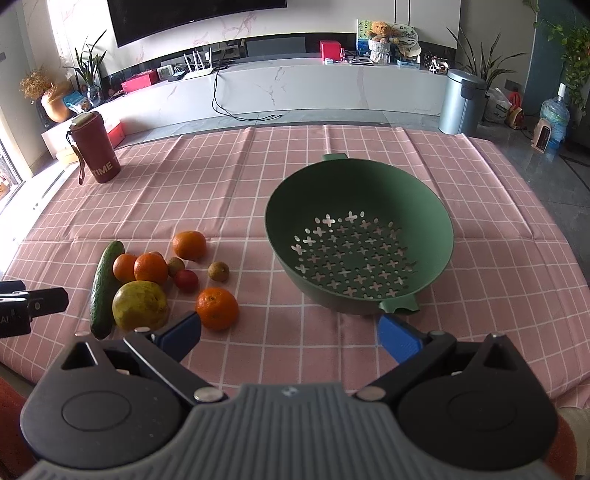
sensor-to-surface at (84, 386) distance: 5 cm
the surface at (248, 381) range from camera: 24 cm
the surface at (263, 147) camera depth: 52 cm
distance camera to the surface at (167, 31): 130 cm
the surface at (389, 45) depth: 131 cm
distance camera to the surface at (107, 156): 48 cm
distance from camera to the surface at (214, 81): 143 cm
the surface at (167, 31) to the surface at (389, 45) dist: 148 cm
